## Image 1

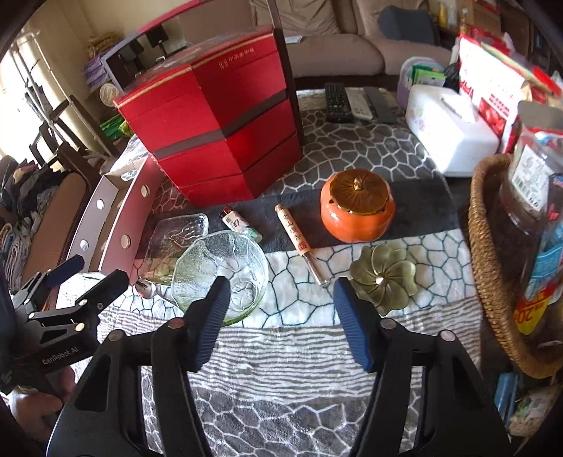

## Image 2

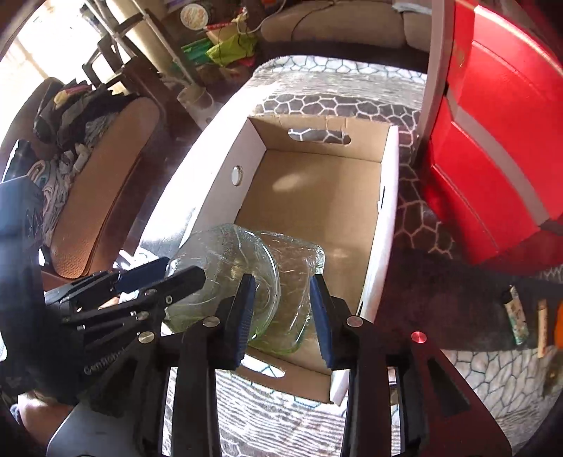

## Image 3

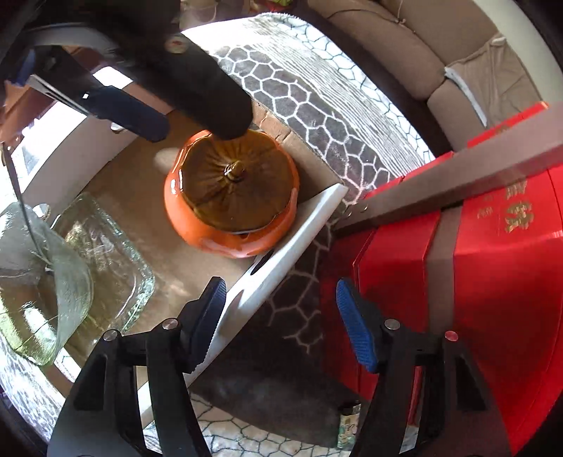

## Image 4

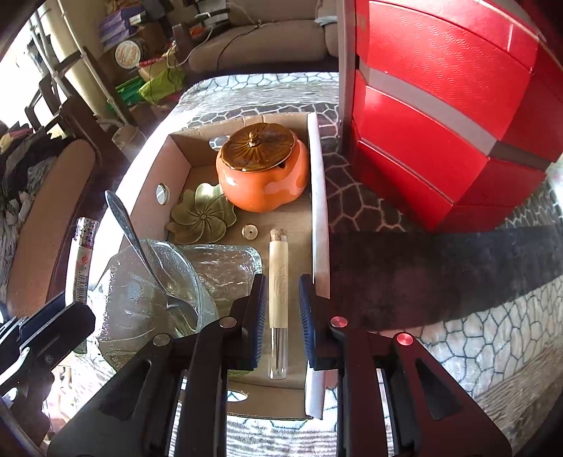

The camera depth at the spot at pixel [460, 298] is 14.9 cm.
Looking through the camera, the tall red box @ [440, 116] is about 10.2 cm away.
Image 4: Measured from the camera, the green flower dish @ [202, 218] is 23.0 cm away.
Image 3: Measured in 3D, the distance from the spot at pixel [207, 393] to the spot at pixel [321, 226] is 17.2 cm.
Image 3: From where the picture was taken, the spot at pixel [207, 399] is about 14.0 cm away.
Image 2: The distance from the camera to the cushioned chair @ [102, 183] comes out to 54.8 cm.
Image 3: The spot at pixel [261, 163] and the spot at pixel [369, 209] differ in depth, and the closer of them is the spot at pixel [261, 163].
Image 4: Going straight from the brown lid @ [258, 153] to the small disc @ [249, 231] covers 7.7 cm.
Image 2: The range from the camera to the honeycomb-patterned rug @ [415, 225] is 20.3 cm.
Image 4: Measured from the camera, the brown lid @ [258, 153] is 17.5 cm away.
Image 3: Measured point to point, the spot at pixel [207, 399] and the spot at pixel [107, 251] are 15.5 cm apart.
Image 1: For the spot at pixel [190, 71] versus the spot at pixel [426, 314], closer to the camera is the spot at pixel [190, 71].
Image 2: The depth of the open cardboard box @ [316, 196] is 24.5 cm.
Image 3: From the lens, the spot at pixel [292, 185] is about 12.9 cm away.
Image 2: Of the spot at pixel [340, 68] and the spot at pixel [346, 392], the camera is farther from the spot at pixel [340, 68].
